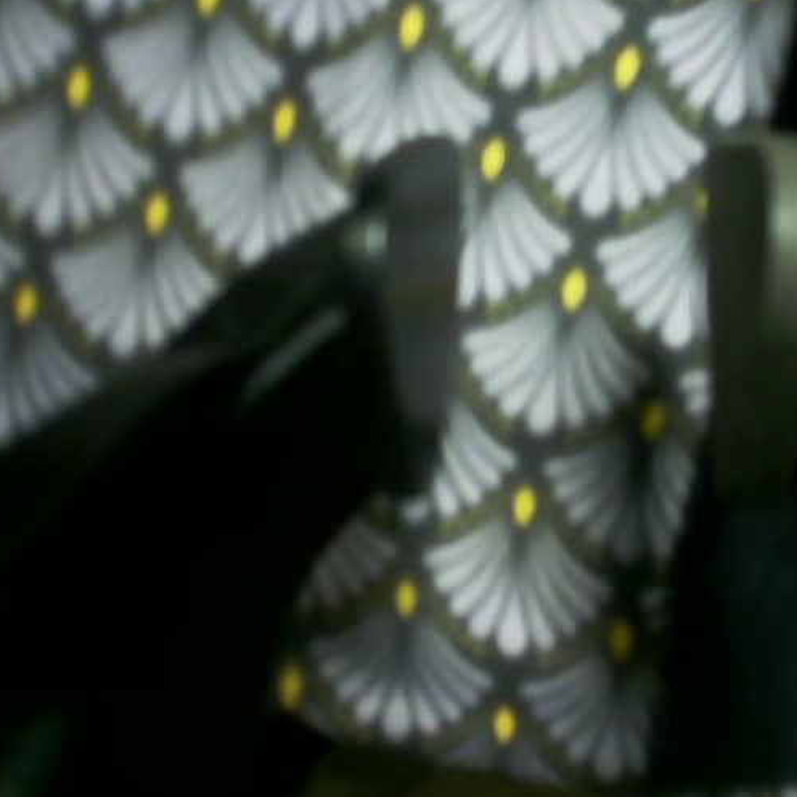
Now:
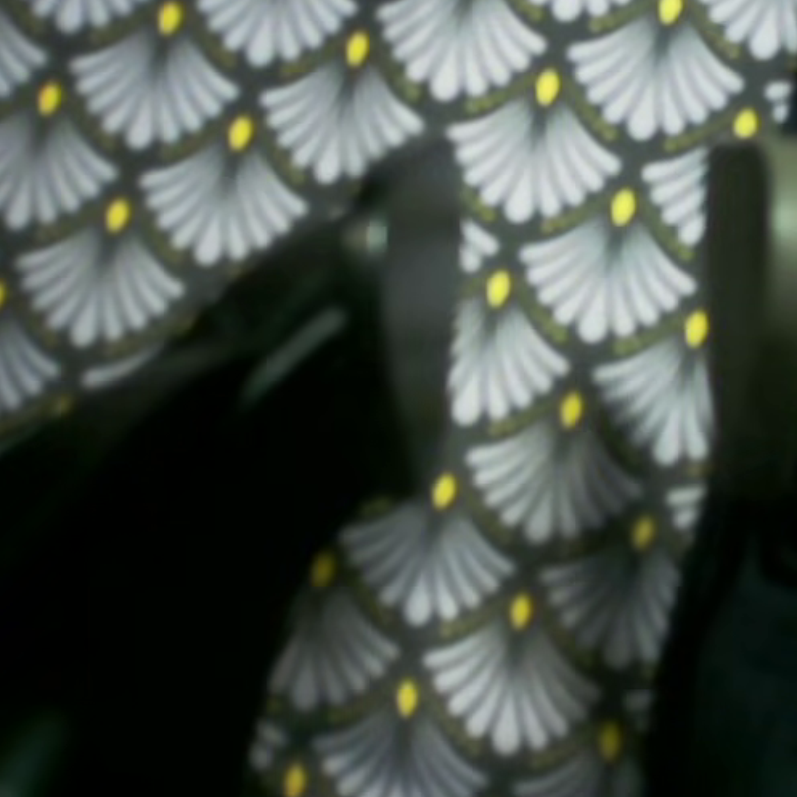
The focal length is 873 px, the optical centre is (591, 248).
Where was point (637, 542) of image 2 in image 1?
[647, 430]
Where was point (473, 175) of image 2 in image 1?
[464, 36]
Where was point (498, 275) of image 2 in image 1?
[493, 145]
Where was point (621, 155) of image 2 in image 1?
[624, 9]
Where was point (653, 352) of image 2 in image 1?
[660, 225]
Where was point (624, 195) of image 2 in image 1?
[628, 54]
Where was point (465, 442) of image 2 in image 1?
[461, 327]
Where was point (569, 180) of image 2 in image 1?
[568, 38]
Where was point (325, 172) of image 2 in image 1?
[301, 36]
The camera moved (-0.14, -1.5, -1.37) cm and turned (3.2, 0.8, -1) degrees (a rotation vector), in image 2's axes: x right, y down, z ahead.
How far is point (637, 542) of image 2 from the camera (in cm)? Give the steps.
In image 1: (647, 430)
Lens distortion: small
Corrected for the turn = (647, 430) rotated by (-3.2, -0.8, 1) degrees = (632, 482)
Shift in y = 482 - 542 = -60 px
Pixels from centre = 482 - 248 = 234 px
Depth = (focal length * move down - pixels from centre * move ahead) / shift = (873 * (-1.5) - 234 * (-1.37)) / (-60) = (-1309.5 - (-320.58)) / (-60) = -988.92 / (-60) = 16.5 cm
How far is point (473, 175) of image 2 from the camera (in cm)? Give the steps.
In image 1: (464, 36)
Lens distortion: small
Corrected for the turn = (464, 36) rotated by (-3.2, -0.8, 1) degrees = (456, 84)
Shift in y = 84 - 175 = -91 px
Pixels from centre = 84 - 248 = -164 px
Depth = (focal length * move down - pixels from centre * move ahead) / shift = (873 * (-1.5) - (-164) * (-1.37)) / (-91) = (-1309.5 - 224.68) / (-91) = -1534.18 / (-91) = 16.9 cm
